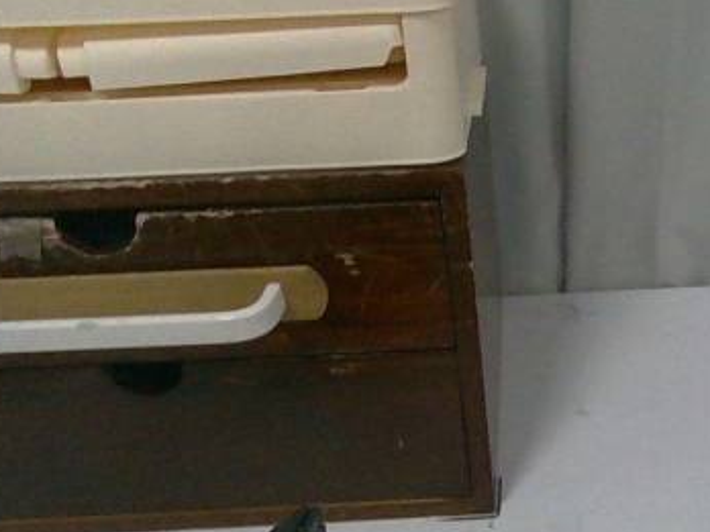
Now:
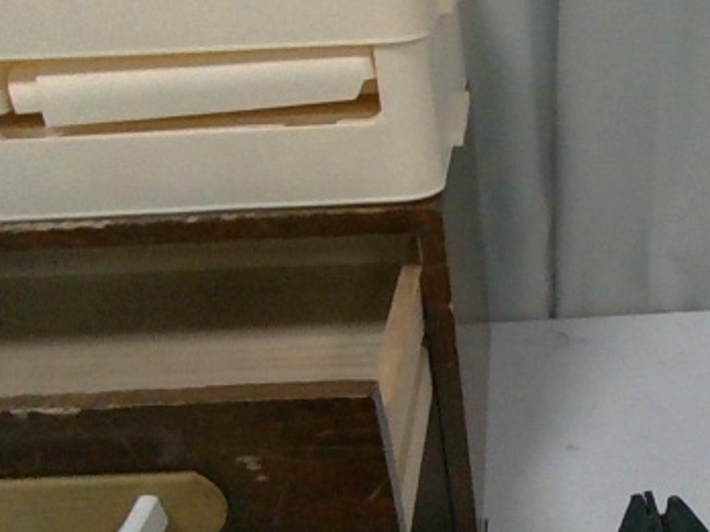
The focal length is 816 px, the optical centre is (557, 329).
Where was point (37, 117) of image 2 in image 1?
[84, 80]
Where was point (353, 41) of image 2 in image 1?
[383, 10]
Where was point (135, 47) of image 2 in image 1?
[177, 14]
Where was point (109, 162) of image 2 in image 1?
[150, 124]
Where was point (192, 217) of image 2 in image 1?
[228, 177]
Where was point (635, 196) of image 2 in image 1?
[644, 173]
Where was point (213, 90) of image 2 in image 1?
[249, 56]
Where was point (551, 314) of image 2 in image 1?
[562, 288]
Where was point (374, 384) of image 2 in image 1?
moved
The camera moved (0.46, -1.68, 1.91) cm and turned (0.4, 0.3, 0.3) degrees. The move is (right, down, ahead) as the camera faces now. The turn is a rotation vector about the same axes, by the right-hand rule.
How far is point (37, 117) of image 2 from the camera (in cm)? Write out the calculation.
Same point in image 1: (84, 80)
Lens distortion: small
With the camera's turn undone = (84, 80) rotated by (-0.4, -0.3, -0.3) degrees = (78, 88)
Disparity in x = 78 - 37 = 41 px
Pixels from centre = 78 - 557 = -479 px
Depth = (focal length * move right - pixels from centre * move ahead) / disparity = (816 * 0.46 - (-479) * 1.91) / 41 = (375.36 - (-914.89)) / 41 = 1290.25 / 41 = 31.5 cm
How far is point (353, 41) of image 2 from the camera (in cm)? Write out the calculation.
Same point in image 1: (383, 10)
Lens distortion: small
With the camera's turn undone = (383, 10) rotated by (-0.4, -0.3, -0.3) degrees = (377, 17)
Disparity in x = 377 - 353 = 24 px
Pixels from centre = 377 - 557 = -180 px
Depth = (focal length * move right - pixels from centre * move ahead) / disparity = (816 * 0.46 - (-180) * 1.91) / 24 = (375.36 - (-343.8)) / 24 = 719.16 / 24 = 30.0 cm
